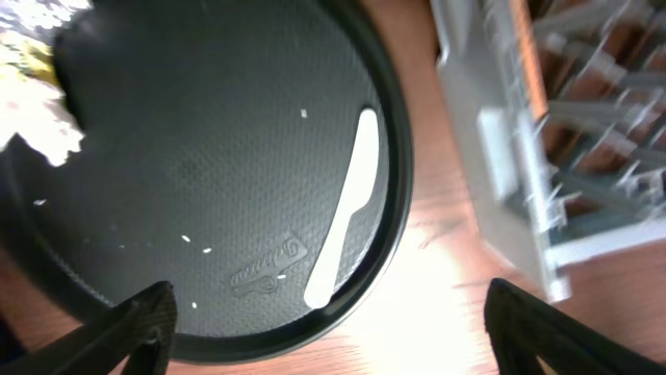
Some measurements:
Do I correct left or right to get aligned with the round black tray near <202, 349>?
I'm going with left.
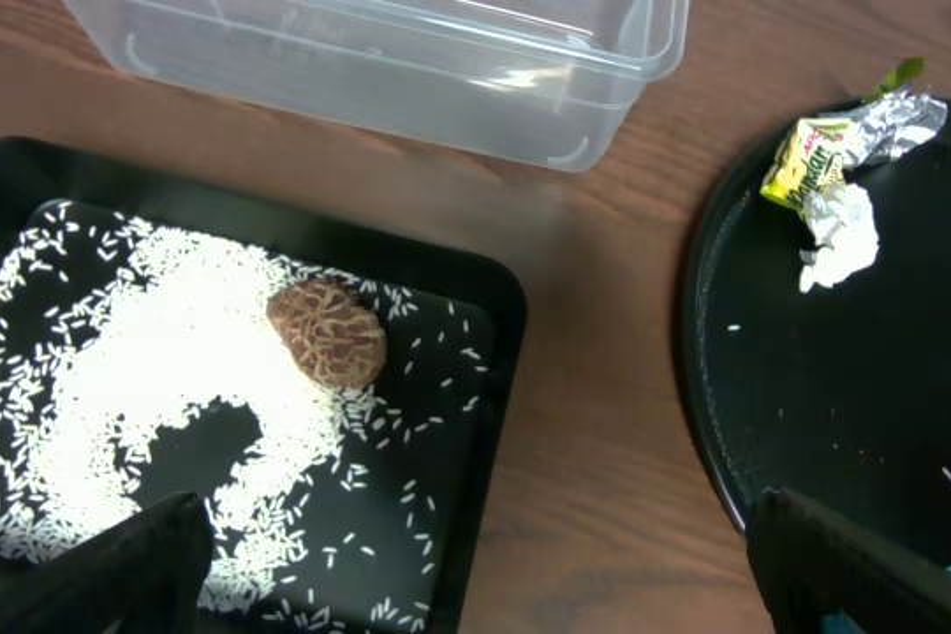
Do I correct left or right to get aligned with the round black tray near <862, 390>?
I'm going with right.
